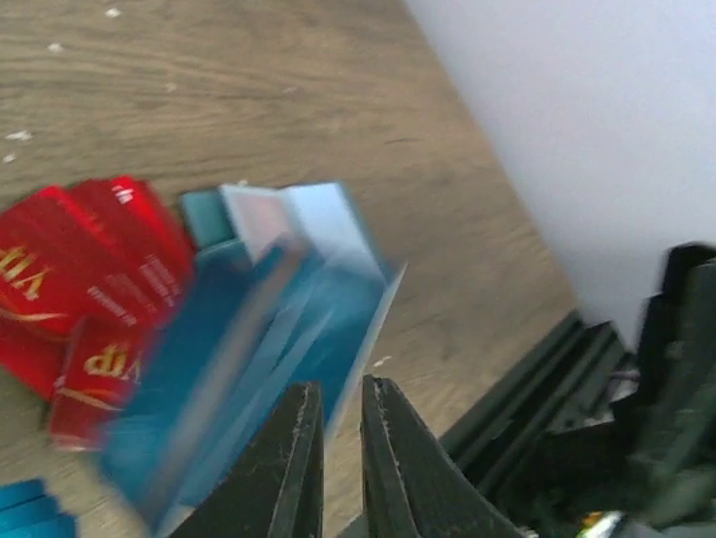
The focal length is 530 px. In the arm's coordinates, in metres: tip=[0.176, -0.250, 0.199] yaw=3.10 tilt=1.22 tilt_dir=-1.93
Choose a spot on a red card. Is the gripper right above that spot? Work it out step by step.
Red card: at (106, 353)
Where the gripper would land: (42, 532)
Offset right in the image ≈ 0.002 m
Offset up in the image ≈ 0.073 m
Image right, in the arm's axes = (cos(yaw), sin(yaw)) = (cos(3.10), sin(3.10)) = (-0.999, 0.042)
Image up, in the arm's axes = (-sin(yaw), cos(yaw)) = (-0.042, -0.999)
Move = offset right * image right + offset up * image up = 0.002 * (-0.999, 0.042) + 0.073 * (-0.042, -0.999) = (-0.005, -0.073) m
New position = tip + move = (0.176, -0.250) + (-0.005, -0.073) = (0.171, -0.323) m
Length of the move = sqrt((-0.005)^2 + (-0.073)^2) = 0.073 m
Lined up (within 0.02 m)? 0.073 >= 0.02, so no
